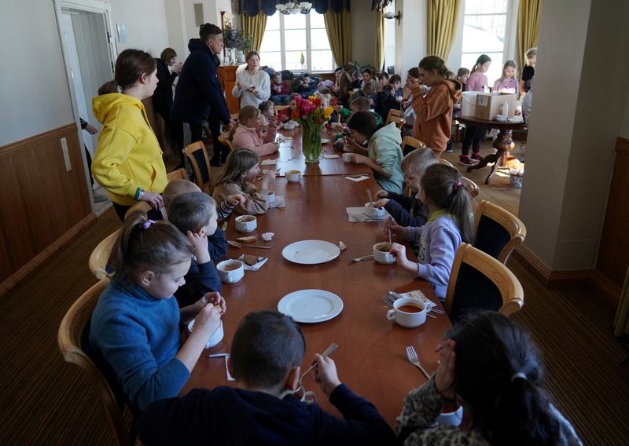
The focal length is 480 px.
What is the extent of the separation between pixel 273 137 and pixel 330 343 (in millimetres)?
3438

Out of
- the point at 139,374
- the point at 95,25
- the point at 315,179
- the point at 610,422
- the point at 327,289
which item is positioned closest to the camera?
the point at 139,374

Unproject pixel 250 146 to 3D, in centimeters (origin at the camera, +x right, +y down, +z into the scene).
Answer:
(-51, -61, 388)

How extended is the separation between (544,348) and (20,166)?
3.54 m

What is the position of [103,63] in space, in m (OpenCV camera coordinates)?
(-2.31, -1.74, 5.30)

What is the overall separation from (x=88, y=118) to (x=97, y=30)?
3.12 ft

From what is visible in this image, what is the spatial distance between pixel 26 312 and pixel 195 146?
1590 mm

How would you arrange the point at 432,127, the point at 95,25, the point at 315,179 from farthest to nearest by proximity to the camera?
the point at 95,25
the point at 432,127
the point at 315,179

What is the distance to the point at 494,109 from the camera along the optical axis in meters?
5.37

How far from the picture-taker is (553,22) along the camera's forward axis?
3068 millimetres

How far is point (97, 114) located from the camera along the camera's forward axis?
2.38m

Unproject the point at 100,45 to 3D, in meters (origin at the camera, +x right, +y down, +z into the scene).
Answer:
(-2.31, -1.91, 5.22)

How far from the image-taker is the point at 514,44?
8602mm

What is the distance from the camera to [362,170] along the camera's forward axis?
323 cm

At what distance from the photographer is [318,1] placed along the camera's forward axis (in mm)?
11945

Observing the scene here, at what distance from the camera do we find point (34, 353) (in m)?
2.57

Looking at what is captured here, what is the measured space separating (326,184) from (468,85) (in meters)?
5.32

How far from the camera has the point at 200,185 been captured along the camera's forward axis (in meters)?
3.63

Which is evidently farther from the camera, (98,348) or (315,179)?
(315,179)

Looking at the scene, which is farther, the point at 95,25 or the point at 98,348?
the point at 95,25

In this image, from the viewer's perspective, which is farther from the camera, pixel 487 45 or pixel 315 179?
pixel 487 45

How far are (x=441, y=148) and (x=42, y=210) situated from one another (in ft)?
10.4

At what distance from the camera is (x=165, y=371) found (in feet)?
3.76
